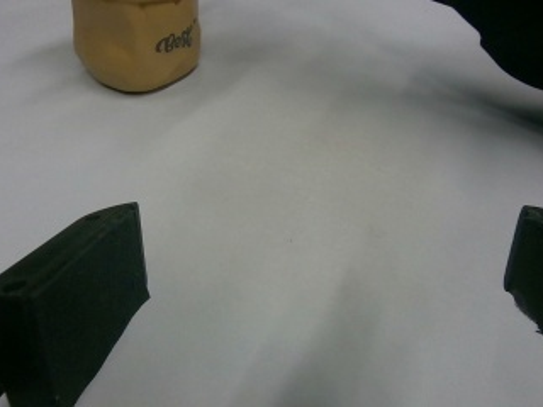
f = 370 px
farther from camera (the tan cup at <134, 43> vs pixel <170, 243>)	The tan cup at <134, 43>
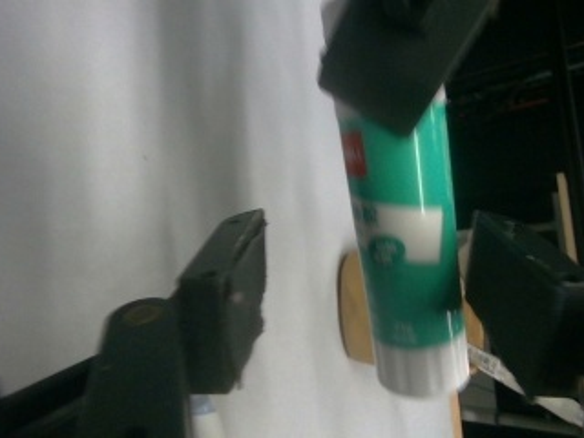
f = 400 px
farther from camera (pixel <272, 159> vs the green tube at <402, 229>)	Pixel <272, 159>
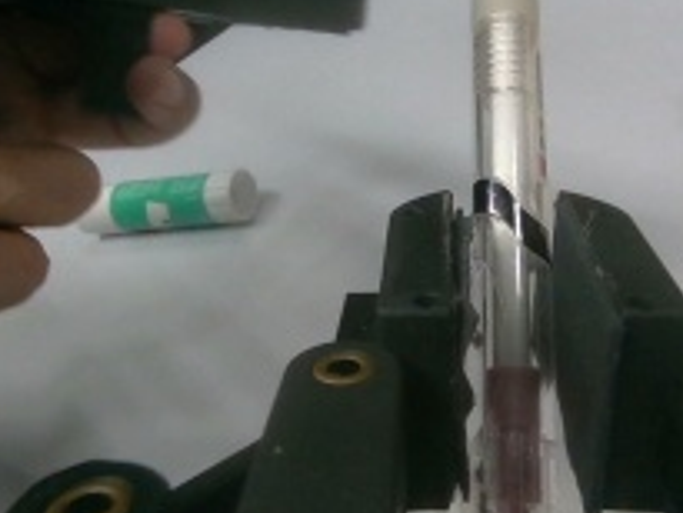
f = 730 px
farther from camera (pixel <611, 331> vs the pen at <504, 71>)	The pen at <504, 71>
